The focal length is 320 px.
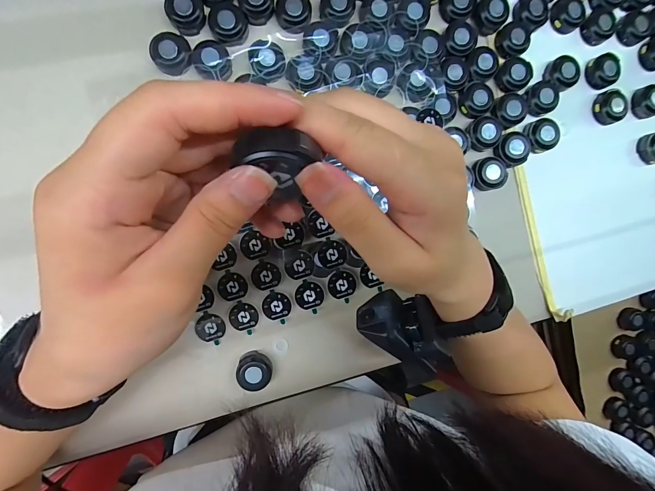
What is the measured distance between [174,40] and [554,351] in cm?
58.1

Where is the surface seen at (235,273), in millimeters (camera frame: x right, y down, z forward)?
(-77, 23, 262)

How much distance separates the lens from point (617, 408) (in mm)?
413

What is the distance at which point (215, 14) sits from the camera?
0.250 metres

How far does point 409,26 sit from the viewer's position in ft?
0.895

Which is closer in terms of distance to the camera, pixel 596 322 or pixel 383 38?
pixel 383 38

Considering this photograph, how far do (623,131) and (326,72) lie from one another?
0.309 m

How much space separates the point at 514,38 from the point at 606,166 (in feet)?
0.546

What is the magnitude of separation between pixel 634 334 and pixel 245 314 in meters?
0.503

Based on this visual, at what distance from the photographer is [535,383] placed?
23.9 centimetres

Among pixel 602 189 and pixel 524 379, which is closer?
pixel 524 379

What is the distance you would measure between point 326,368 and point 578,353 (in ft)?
1.184

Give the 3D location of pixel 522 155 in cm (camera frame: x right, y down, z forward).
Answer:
(17.8, -8.3, 28.8)

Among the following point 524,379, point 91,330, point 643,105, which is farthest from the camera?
point 643,105

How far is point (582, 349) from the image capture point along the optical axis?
41.4cm

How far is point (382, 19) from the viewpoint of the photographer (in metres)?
0.268

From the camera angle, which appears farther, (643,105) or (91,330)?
(643,105)

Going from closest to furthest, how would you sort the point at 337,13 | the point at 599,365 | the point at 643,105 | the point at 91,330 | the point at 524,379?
the point at 91,330 < the point at 524,379 < the point at 337,13 < the point at 643,105 < the point at 599,365

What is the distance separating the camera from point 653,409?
0.422 m

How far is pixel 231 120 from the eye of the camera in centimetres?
8.8

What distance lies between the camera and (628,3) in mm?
306

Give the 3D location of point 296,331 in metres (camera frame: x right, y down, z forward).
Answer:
(-0.027, 0.075, 0.274)
